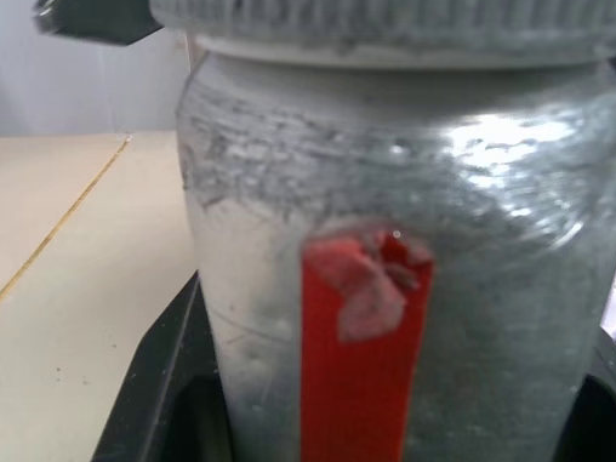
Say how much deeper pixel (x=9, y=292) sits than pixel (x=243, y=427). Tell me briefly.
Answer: Compared with pixel (x=243, y=427), pixel (x=9, y=292) is farther from the lens by 28.2 centimetres.
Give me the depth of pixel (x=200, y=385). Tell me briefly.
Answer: The z-distance from the camera to pixel (x=200, y=385) is 6.2 centimetres.
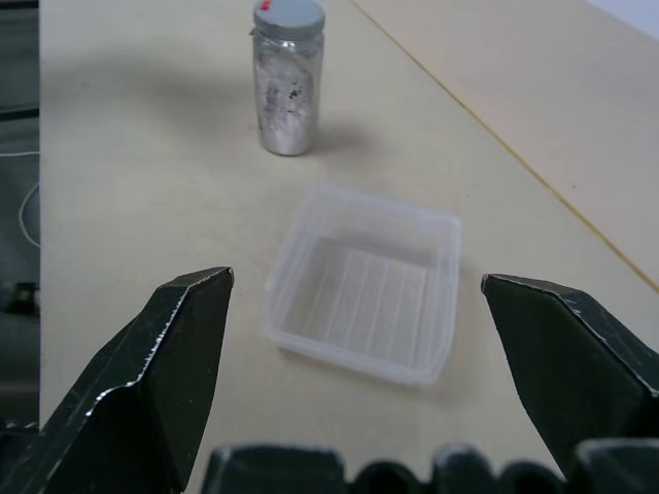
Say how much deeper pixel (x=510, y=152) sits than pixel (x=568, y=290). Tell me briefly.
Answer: Compared with pixel (x=568, y=290), pixel (x=510, y=152) is farther from the lens by 31.9 centimetres.
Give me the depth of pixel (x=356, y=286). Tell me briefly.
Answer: The z-distance from the camera to pixel (x=356, y=286) is 28.4 centimetres.
